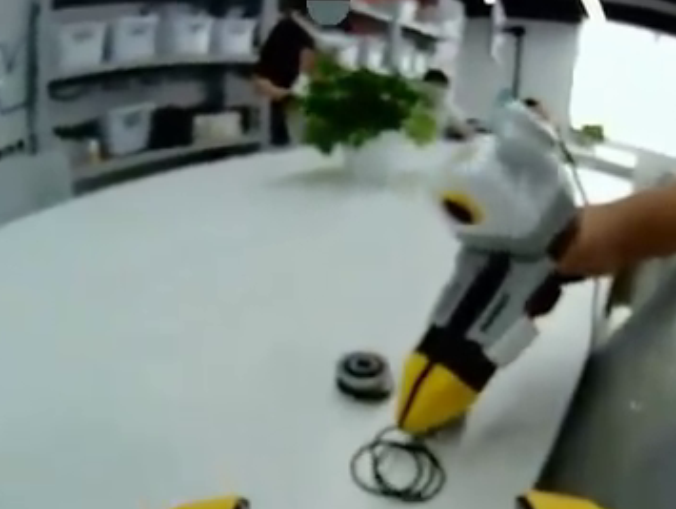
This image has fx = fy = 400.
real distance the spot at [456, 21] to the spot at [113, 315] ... 4.991 metres
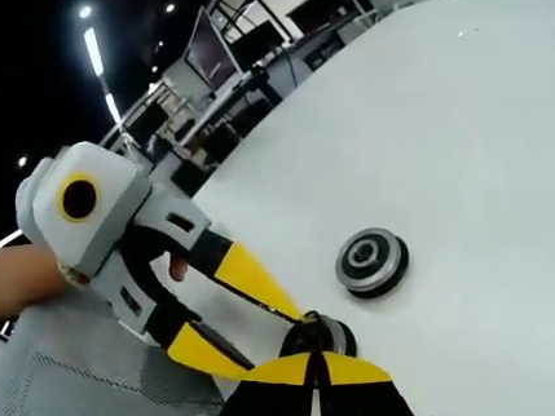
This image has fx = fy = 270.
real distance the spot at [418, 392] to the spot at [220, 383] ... 0.152 metres
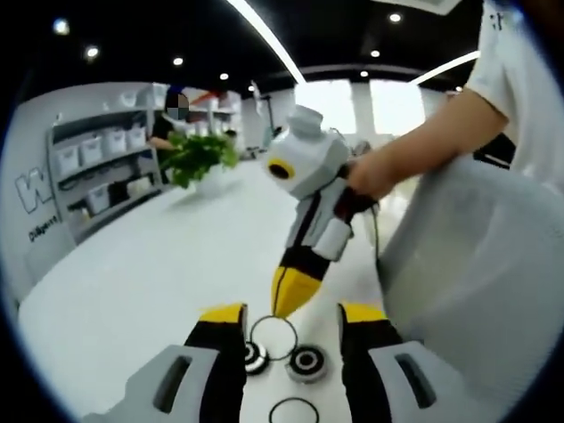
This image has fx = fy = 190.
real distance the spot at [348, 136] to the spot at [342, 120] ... 0.458 metres
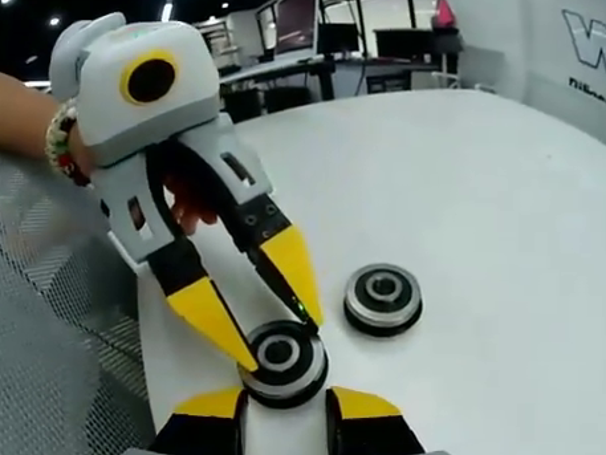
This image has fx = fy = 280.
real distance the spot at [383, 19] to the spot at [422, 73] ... 1.847 metres
